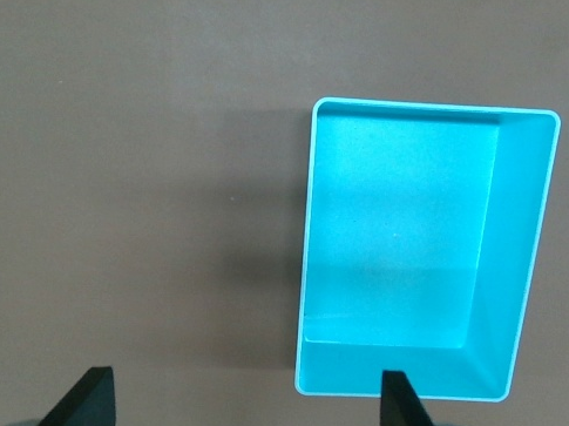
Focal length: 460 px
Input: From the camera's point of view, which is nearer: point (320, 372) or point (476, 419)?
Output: point (320, 372)
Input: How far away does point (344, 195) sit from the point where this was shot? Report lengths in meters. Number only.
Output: 0.552
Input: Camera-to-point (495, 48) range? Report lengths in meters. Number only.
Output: 0.517
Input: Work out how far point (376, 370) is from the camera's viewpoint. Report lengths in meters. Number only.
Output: 0.541
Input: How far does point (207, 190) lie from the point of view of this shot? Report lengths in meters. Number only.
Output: 0.548
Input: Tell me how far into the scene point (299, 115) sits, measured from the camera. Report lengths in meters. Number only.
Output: 0.530
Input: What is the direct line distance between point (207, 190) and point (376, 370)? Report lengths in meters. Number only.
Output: 0.295
